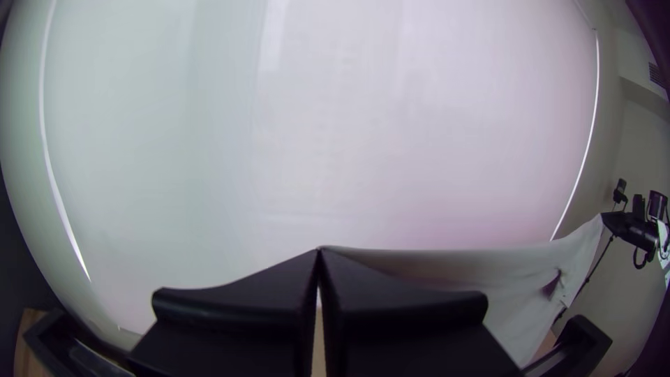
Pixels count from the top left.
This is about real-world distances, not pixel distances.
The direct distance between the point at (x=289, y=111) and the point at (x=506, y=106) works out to 19.2 in.
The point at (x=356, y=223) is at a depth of 19.6 in.
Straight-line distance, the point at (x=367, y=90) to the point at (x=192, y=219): 16.6 in.
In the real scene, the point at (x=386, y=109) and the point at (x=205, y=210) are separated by 15.6 in, point to point.
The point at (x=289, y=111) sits 15.1 in from the camera.
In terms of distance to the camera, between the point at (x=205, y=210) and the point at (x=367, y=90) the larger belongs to the point at (x=205, y=210).
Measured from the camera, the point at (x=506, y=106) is 16.1 in away.
